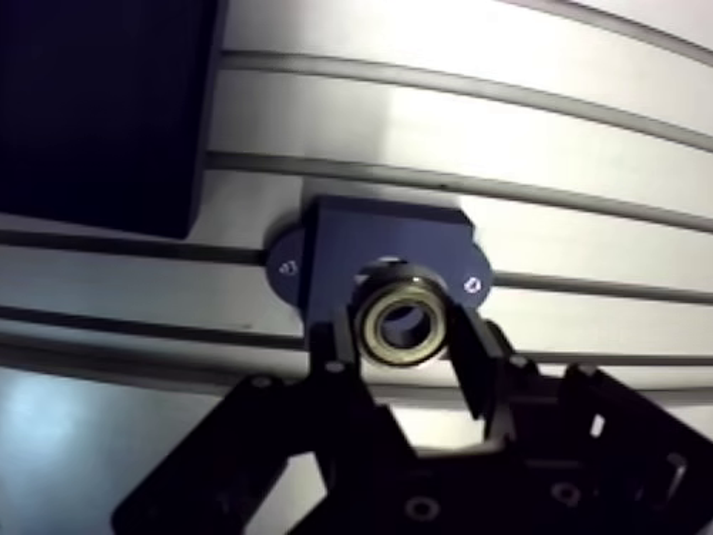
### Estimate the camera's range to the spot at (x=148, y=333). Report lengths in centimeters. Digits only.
29.4

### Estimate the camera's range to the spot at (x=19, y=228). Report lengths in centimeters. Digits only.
26.1

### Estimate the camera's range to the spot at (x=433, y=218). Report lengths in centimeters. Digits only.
25.8

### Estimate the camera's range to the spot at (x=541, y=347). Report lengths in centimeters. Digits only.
31.9

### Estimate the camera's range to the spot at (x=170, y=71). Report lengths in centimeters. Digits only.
22.8

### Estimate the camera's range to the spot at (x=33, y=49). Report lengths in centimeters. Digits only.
21.5

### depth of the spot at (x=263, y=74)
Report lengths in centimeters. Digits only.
24.1

